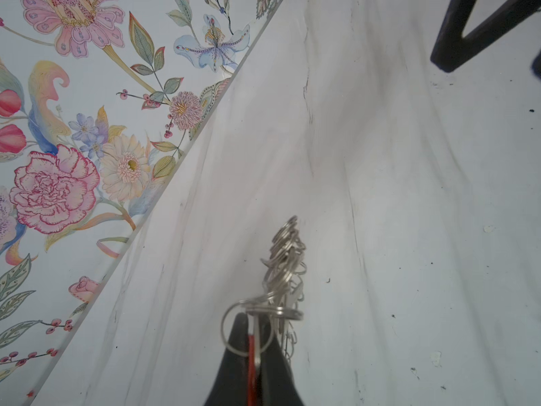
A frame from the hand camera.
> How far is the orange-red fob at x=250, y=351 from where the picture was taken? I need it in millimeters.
73 millimeters
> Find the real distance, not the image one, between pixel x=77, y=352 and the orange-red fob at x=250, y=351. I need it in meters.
0.576 meters
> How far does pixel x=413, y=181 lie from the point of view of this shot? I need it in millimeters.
313 millimeters
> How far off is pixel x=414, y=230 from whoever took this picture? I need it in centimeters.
29.0 centimeters
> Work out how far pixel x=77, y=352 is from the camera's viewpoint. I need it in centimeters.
43.4 centimeters
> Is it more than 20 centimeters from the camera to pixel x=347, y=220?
Yep
